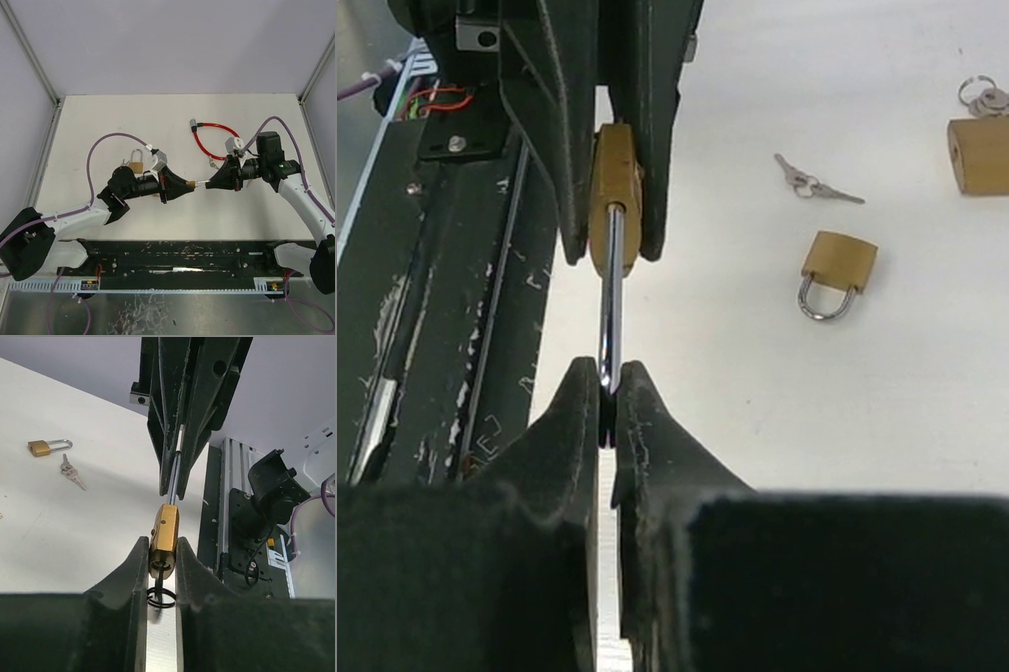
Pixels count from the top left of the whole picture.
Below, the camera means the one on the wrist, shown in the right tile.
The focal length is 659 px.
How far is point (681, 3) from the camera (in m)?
0.16
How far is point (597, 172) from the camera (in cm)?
16.1
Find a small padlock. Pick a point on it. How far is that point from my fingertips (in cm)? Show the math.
Where the fingertips would meet: pixel (611, 377), depth ≈ 14.9 cm
Small padlock: pixel (840, 270), depth ≈ 38.5 cm
Ahead = object depth − fingertip depth = 38.5 − 14.9 = 23.6 cm
Right of the fingertips ≈ 13.4 cm
Down from the fingertips ≈ -3.3 cm
Straight-line distance = √(ahead² + right² + down²) = √(23.6² + 13.4² + (-3.3)²) = 27.3 cm
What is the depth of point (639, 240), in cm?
15.8
